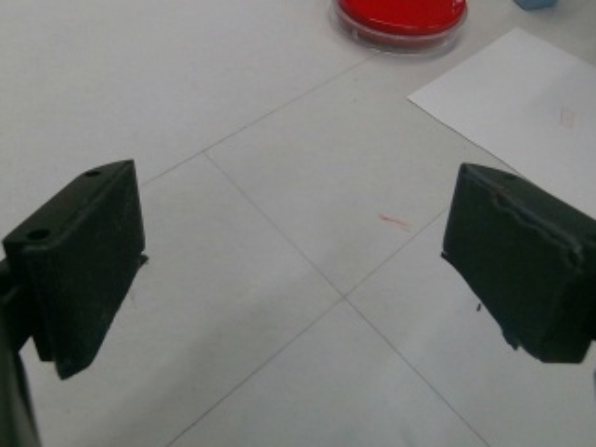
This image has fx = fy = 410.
**I want to know how far the surface at (397, 349) is from the camera. Reply in plain English.**
I'd estimate 0.144 m.

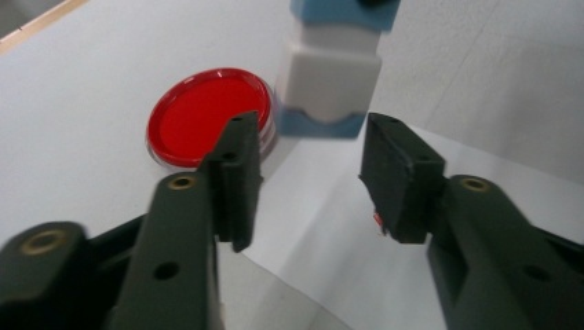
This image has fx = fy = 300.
**I want to know how far the surface at (276, 226) is from the camera. Reply in plain English.**
I'd estimate 0.145 m.

